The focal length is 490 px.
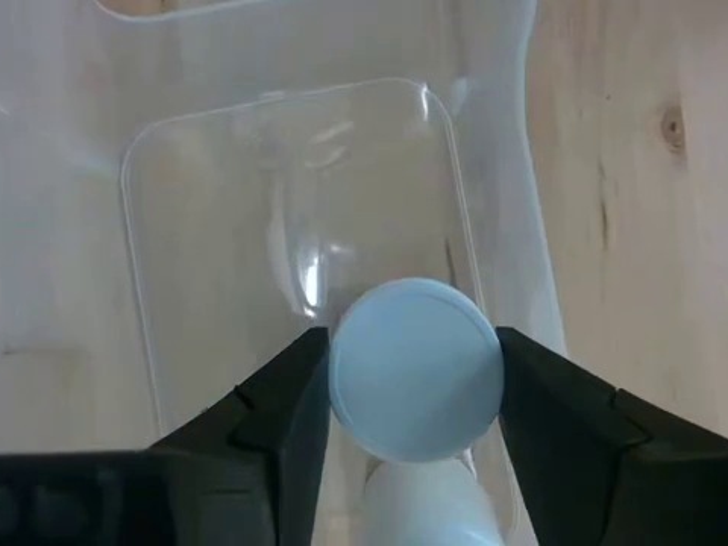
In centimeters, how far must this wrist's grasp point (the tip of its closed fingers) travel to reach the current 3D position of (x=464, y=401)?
1.6

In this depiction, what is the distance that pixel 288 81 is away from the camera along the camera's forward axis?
17.7cm

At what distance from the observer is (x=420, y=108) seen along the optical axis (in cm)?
17.5

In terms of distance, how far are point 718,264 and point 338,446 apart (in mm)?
147

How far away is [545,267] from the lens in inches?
6.74

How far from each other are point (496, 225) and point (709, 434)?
0.384 feet

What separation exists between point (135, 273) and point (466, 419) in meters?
0.13

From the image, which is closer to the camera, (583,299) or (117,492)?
(117,492)

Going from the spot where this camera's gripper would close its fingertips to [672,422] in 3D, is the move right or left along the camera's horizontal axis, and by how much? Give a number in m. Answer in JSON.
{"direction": "right", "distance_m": 0.028}

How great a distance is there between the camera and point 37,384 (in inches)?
6.99

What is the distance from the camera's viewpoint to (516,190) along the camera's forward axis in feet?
0.57

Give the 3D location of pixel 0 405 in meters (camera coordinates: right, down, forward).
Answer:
(-0.130, 0.048, 0.178)

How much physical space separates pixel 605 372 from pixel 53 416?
196 millimetres

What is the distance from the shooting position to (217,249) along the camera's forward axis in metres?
0.18

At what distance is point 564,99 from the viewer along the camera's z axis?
173 mm

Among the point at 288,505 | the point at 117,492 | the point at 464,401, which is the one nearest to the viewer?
the point at 117,492

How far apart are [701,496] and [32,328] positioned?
0.20 meters

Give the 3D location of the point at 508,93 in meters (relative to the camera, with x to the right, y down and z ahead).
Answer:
(0.052, -0.064, 0.174)

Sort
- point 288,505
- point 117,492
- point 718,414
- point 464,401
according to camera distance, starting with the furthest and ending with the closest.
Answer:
point 718,414, point 464,401, point 288,505, point 117,492

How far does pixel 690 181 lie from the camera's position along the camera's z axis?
0.557 ft

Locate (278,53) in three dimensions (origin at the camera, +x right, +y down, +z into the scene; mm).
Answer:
(-31, -79, 178)

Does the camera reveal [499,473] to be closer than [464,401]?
No

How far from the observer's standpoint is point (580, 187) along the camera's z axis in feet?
0.56

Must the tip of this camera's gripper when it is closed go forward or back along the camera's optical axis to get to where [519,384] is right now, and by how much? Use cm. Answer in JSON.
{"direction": "back", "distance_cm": 2.0}

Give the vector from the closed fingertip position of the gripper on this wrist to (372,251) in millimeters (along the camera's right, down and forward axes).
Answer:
(-10, -26, 65)

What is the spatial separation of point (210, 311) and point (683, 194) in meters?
0.17

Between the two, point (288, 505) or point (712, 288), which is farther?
point (712, 288)
